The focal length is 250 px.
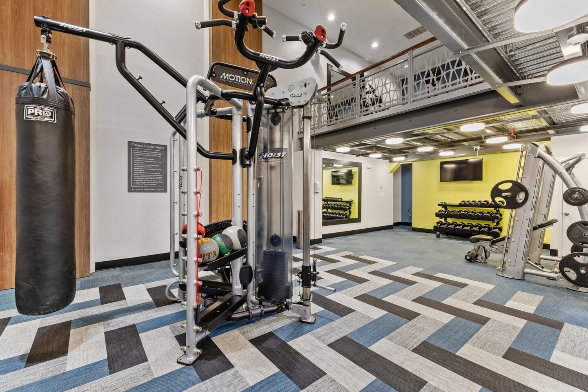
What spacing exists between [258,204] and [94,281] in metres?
2.81

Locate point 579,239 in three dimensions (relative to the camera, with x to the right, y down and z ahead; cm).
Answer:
(357, 54, 313)

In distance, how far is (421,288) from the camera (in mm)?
3305

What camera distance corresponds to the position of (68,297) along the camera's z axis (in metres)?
1.81

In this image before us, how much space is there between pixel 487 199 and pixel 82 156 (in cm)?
932

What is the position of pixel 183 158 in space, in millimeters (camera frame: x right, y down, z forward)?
(-1209, -413, 2742)

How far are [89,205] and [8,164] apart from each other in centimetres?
95

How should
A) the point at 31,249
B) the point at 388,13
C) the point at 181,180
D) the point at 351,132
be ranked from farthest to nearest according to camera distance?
the point at 388,13 → the point at 351,132 → the point at 181,180 → the point at 31,249

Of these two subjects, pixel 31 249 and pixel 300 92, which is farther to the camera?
pixel 300 92

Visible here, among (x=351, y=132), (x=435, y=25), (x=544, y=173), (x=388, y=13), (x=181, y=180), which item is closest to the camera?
(x=435, y=25)

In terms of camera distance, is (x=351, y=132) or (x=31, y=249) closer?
(x=31, y=249)

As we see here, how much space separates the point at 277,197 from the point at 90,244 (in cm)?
322

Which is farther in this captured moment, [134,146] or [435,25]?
[134,146]

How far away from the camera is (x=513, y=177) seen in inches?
263

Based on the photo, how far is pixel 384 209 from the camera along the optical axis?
28.9ft

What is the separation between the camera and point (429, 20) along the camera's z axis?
200cm

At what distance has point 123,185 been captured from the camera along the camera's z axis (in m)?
4.20

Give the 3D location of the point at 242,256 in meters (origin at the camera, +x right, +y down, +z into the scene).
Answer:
(-0.48, 0.56, 2.31)

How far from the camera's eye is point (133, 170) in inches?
169

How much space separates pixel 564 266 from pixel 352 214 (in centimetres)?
511

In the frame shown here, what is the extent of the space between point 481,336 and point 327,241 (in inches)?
183

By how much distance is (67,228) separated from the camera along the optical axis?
1771 mm

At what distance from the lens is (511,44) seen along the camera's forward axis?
2.72m
